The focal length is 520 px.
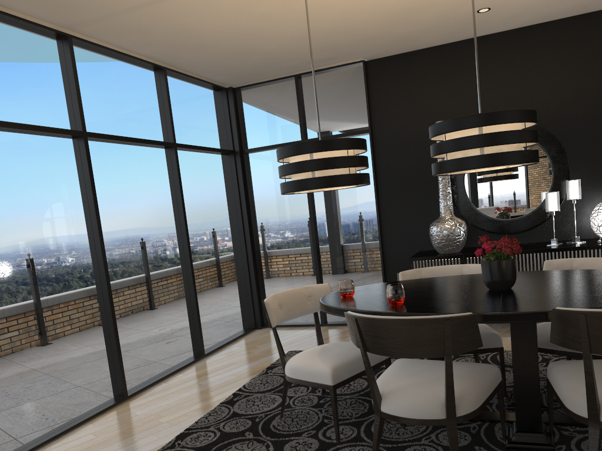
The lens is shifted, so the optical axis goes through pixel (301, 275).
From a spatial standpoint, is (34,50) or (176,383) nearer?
(34,50)

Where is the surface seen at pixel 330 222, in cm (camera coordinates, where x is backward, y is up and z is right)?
(-565, 58, 32)

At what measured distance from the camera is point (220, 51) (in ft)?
14.7

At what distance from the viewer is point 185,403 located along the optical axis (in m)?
3.83

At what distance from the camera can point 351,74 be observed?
5318 millimetres

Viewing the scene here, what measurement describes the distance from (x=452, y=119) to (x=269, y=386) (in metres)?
2.35

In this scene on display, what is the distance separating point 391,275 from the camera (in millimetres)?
5494

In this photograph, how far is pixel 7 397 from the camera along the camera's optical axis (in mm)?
3167

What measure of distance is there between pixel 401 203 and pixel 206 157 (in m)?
2.06

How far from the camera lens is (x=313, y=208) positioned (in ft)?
18.7

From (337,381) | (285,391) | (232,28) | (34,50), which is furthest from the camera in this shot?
(232,28)

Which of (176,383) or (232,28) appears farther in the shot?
(176,383)

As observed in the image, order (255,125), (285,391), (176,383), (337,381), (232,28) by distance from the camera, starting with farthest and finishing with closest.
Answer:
(255,125) > (176,383) > (232,28) > (285,391) > (337,381)

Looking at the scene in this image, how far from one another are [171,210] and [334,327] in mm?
2159

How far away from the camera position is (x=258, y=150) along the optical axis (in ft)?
18.9

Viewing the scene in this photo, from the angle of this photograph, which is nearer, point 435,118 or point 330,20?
point 330,20

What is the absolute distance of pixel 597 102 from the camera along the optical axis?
4583 mm

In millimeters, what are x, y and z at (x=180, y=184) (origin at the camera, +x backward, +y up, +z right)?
(-4832, 843, -1119)

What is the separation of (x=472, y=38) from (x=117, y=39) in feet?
10.4

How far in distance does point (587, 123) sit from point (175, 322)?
411 cm

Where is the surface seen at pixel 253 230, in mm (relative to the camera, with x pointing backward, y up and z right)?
(-5949, 513, -543)

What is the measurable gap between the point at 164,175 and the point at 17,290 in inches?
71.9

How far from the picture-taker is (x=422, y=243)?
5.33 meters
